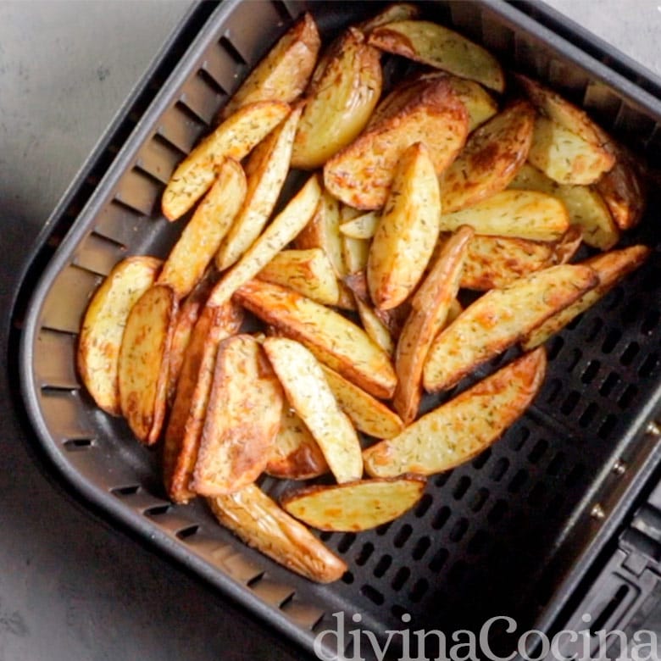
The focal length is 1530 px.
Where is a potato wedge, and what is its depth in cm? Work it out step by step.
Pixel: (195, 397)
Edges: (169, 496), (220, 306)
Size in pixels = sqrt((220 - 169)^2 + (496 - 306)^2) = 197 px
True size: about 7.6 cm
Depth = focal length * true size / size in pixels = 1530 * 7.6 / 197 = 59.0 cm
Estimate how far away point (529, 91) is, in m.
0.593
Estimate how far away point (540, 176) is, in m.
0.609
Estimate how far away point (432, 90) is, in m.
0.590
